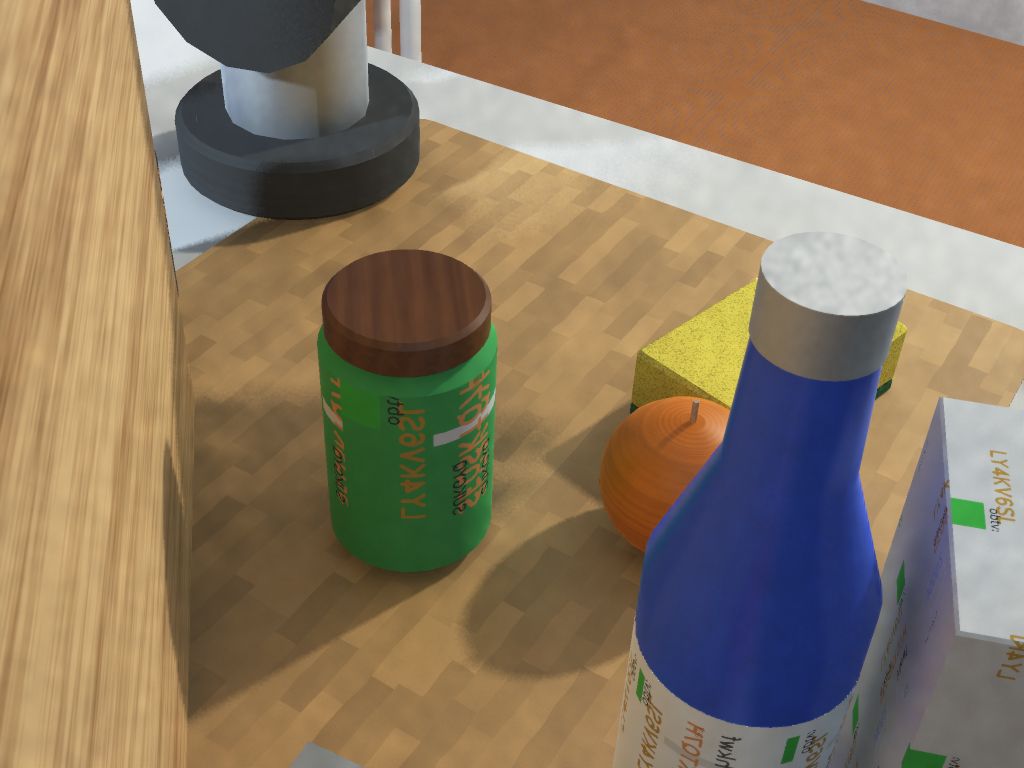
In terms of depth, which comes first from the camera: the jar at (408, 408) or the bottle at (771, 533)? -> the bottle
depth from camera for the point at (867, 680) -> 379 mm
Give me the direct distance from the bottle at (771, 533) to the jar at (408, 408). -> 180 mm
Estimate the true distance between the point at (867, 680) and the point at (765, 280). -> 165 mm
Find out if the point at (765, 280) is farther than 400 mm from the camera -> nope
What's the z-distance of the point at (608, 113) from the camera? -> 2306 mm
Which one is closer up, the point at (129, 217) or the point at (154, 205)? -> the point at (129, 217)
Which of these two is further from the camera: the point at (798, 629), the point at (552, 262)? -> the point at (552, 262)
